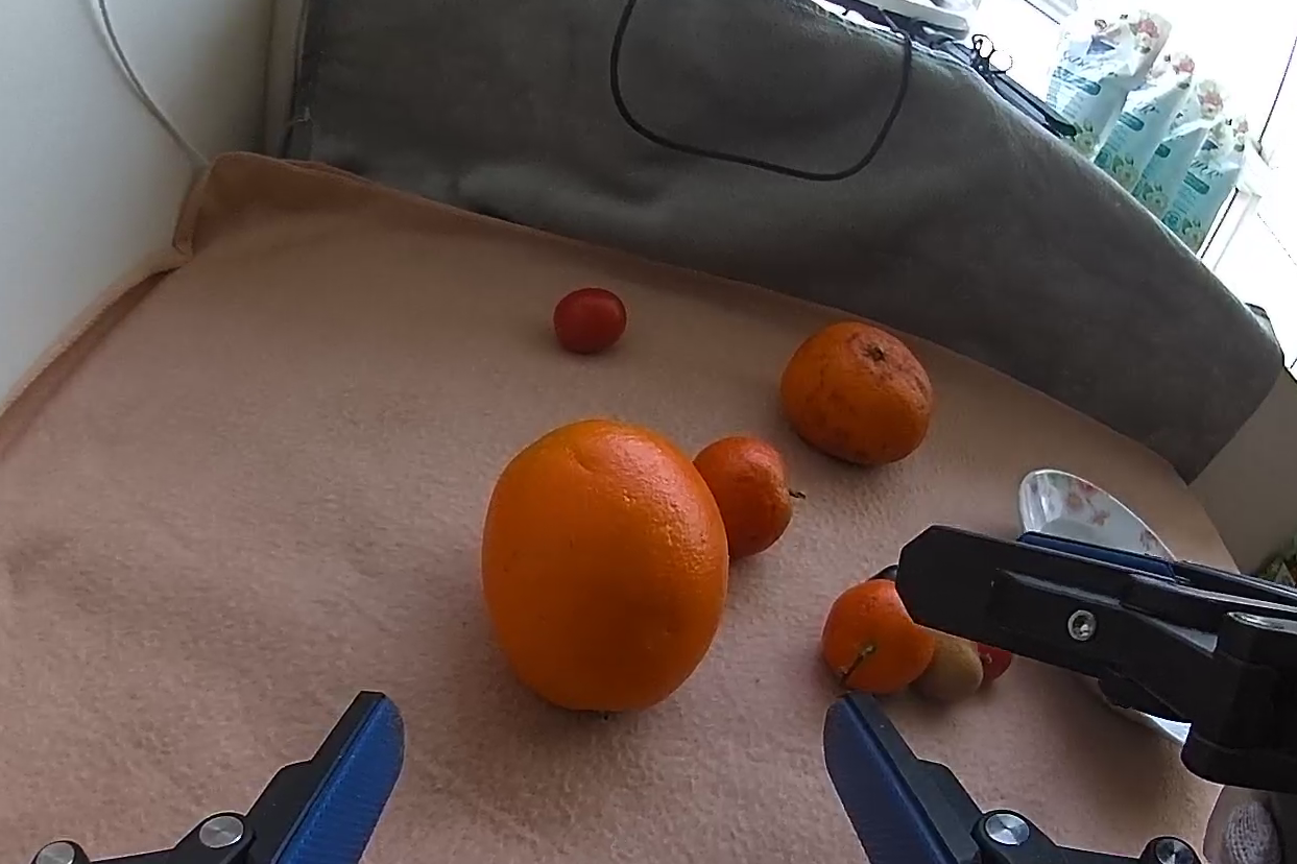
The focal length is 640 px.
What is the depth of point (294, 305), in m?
0.258
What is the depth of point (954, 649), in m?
0.192
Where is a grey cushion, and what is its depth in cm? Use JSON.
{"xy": [456, 42], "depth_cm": 26.9}
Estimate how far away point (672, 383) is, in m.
0.292
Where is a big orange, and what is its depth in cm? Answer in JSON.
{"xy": [601, 532], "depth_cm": 14.1}
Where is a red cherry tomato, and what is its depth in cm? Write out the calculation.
Location: (589, 320)
Opposite edges: (553, 320), (626, 320)
Size in the image = 626 − 553 = 73 px
Actual size ≈ 3.3 cm
Depth = focal length × actual size / size in the image = 640 × 3.3 / 73 = 28.9 cm
